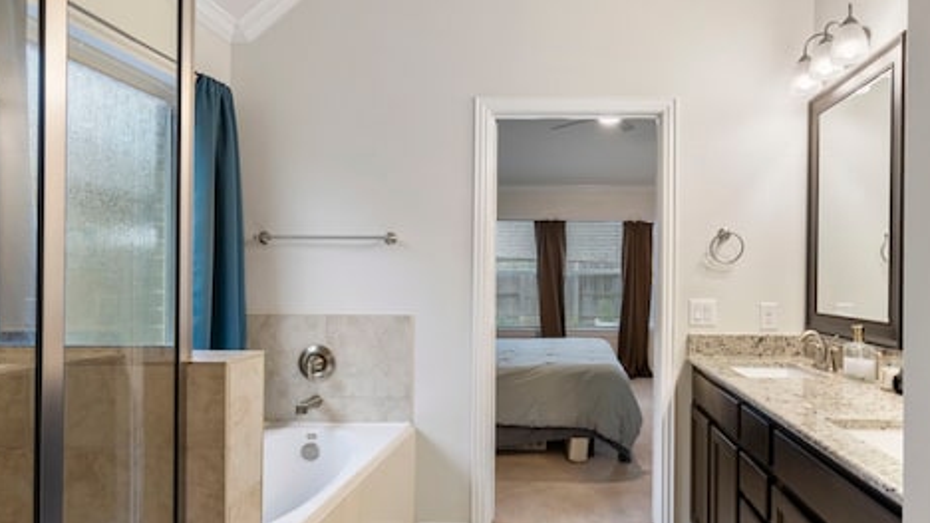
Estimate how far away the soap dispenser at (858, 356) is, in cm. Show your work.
Endpoints: (860, 323), (860, 379)
Actual span ≈ 20.6 cm
Apparent span = 379 − 323 = 56 px
Focal length ≈ 550 px
Distance from the camera = focal length × actual span / apparent span = 550 × 20.6 / 56 = 202.3 cm
